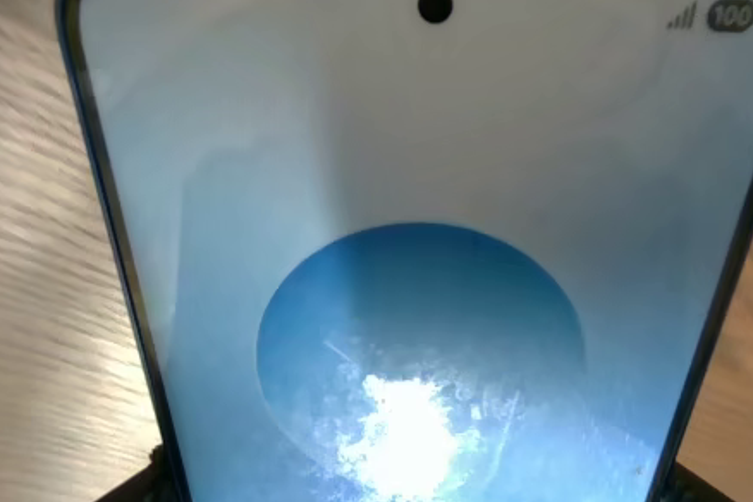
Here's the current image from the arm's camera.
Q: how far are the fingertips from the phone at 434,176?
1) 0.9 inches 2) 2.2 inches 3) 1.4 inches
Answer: 2)
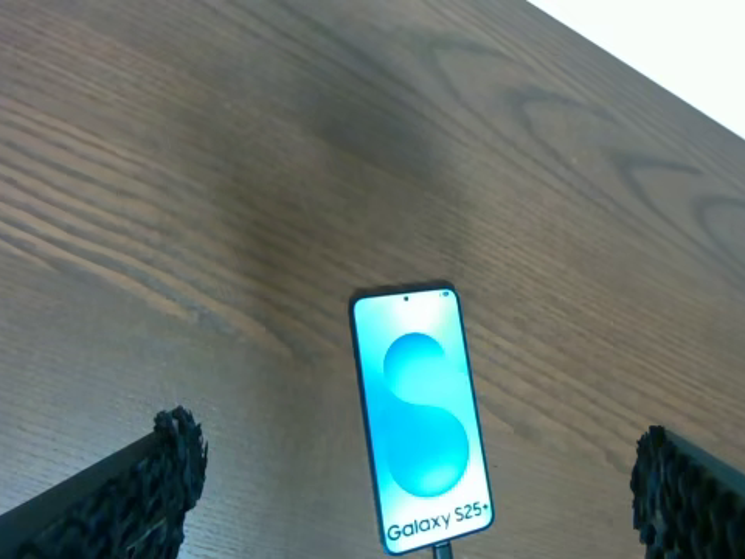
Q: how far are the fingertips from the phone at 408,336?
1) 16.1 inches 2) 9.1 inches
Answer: 2)
